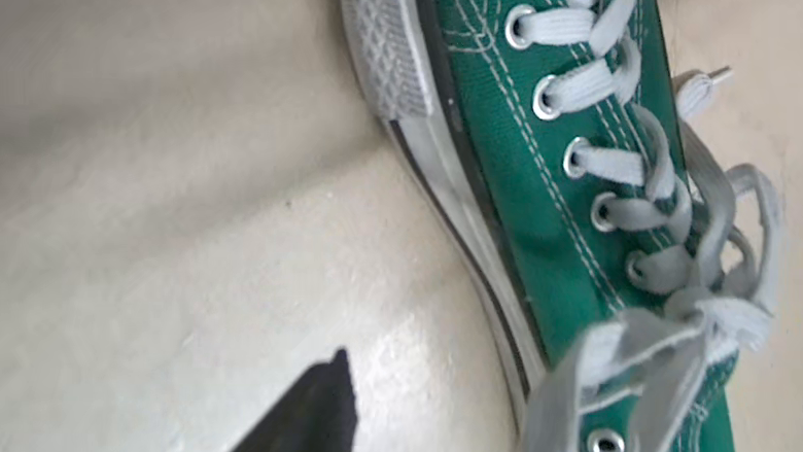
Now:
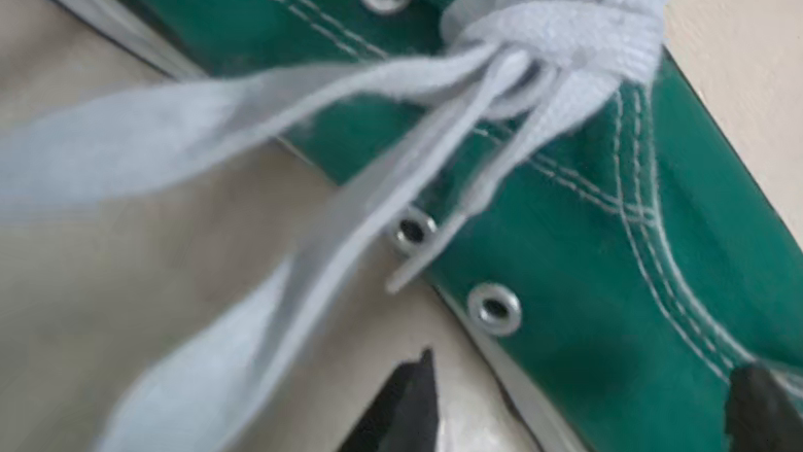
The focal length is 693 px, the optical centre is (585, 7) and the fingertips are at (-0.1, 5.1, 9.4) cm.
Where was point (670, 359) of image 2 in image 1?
out of view
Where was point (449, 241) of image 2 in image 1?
[611, 402]
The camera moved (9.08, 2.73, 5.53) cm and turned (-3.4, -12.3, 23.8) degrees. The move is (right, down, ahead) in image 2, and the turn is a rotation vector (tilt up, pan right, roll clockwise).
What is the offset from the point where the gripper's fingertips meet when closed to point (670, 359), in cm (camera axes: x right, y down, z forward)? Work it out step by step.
Same point in image 1: out of view, so can't triangulate
Depth by eye: about 11.2 cm
Right of the camera: about 1.4 cm
Down from the camera: about 5.3 cm
Offset = (right, down, depth) - fingertips = (1.4, 5.3, 11.2) - (-0.1, 5.1, 9.4) = (1.5, 0.2, 1.8) cm
Between the fingers? maybe
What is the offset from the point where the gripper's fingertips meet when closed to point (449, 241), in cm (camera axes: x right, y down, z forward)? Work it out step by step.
Same point in image 1: (611, 402)
Lens distortion: small
With the camera's turn undone = (611, 402) rotated by (3.4, 12.3, -23.8) degrees = (912, 295)
Parallax in x = 912 - 449 = 463 px
Pixels from centre = 912 - 585 = 327 px
Depth = (focal length * move right - pixels from centre * move ahead) / parallax = (693 * 9.08 - 327 * 5.53) / 463 = (6292.44 - 1808.31) / 463 = 4484.13 / 463 = 9.7 cm
Right of the camera: about -1.9 cm
Down from the camera: about 3.1 cm
Offset = (right, down, depth) - fingertips = (-1.9, 3.1, 9.7) - (-0.1, 5.1, 9.4) = (-1.8, -2.0, 0.3) cm
Between the fingers? maybe
